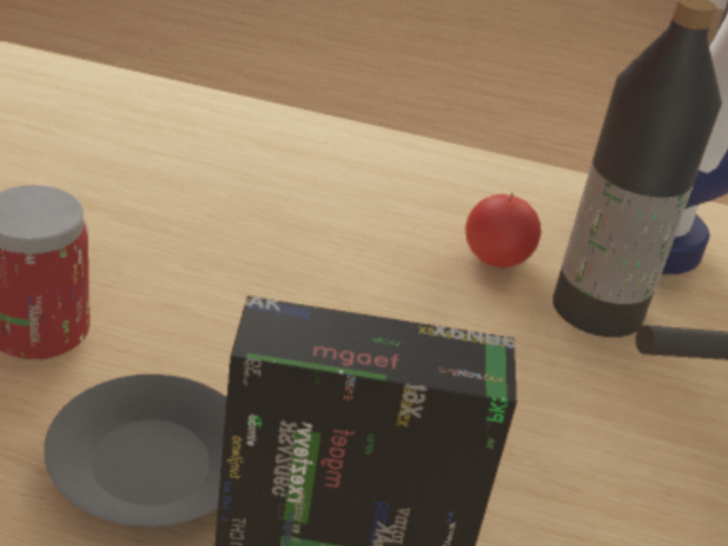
Which sits closer to the camera, the plate at (139, 449) or the box at (358, 463), in this frame?
Answer: The box.
What is the distance between the jar at (34, 271) and the surface at (633, 239), measured point to point?
Answer: Around 20.0 inches.
What's the z-distance of the surface at (535, 371) from the camera?
Answer: Around 39.5 inches.
Depth of the jar at (34, 271) from the viewer?
Answer: Around 34.1 inches.
Need depth of the bottle at (640, 177) from the camera.
Answer: Around 37.6 inches.
